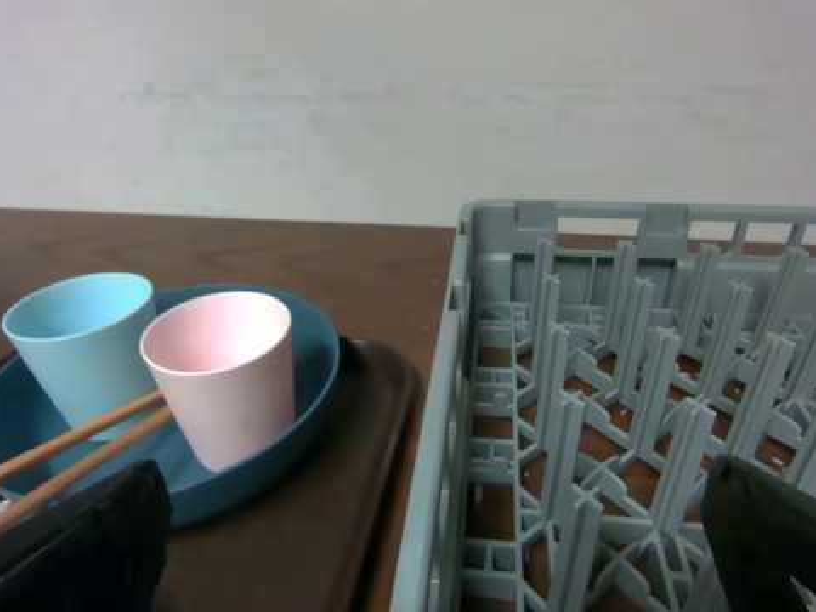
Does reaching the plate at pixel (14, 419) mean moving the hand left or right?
left
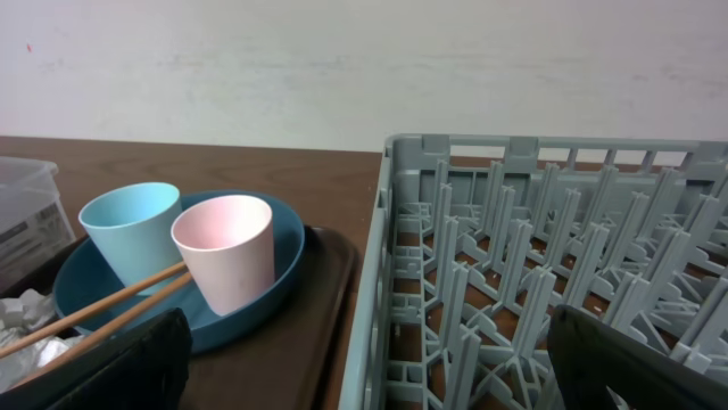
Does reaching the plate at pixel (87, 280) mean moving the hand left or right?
left
